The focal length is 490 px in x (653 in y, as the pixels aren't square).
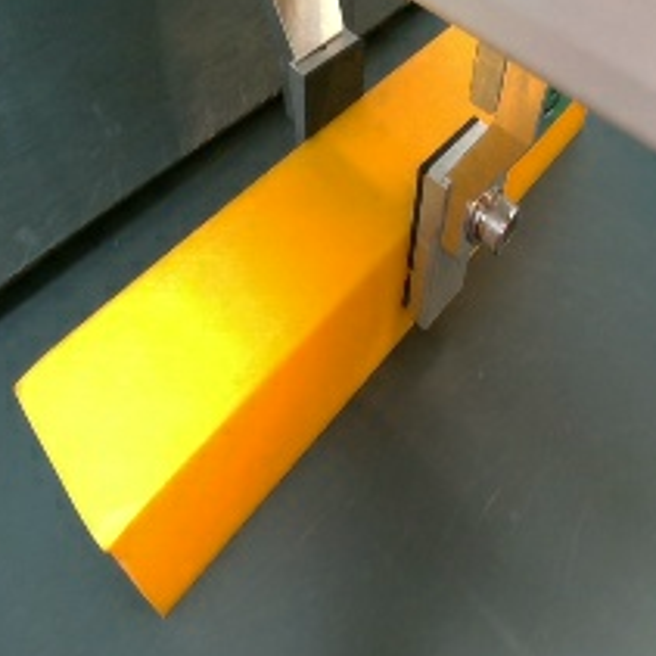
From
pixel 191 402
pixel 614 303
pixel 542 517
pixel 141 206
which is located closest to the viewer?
pixel 191 402

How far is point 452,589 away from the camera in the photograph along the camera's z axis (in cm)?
11.3

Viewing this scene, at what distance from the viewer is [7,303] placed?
167 mm

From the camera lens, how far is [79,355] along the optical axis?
0.337ft

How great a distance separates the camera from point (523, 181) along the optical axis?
0.555 ft

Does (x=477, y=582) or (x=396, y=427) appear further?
(x=396, y=427)

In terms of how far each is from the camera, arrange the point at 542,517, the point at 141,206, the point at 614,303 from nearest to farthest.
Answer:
1. the point at 542,517
2. the point at 614,303
3. the point at 141,206

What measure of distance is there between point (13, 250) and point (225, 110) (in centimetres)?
8.3

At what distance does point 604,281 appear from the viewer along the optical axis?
155mm

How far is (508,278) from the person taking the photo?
0.520 feet

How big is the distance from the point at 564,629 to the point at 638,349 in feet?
0.231

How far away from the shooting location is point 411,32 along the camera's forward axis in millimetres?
239

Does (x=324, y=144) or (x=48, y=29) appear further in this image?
(x=48, y=29)

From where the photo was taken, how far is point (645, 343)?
14.2 cm

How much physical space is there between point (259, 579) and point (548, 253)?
0.397 feet

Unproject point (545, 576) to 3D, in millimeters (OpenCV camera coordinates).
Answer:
(52, 44, 113)

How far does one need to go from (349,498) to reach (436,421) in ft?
0.098

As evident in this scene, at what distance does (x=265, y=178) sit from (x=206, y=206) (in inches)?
2.54

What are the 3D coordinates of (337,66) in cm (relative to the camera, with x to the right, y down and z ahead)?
(0.3, -5.3, 13.1)

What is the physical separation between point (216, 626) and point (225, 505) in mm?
22

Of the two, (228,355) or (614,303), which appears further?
(614,303)

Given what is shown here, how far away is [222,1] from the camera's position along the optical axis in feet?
0.636

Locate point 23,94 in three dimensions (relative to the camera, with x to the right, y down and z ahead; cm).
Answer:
(-9.9, -5.7, 16.1)
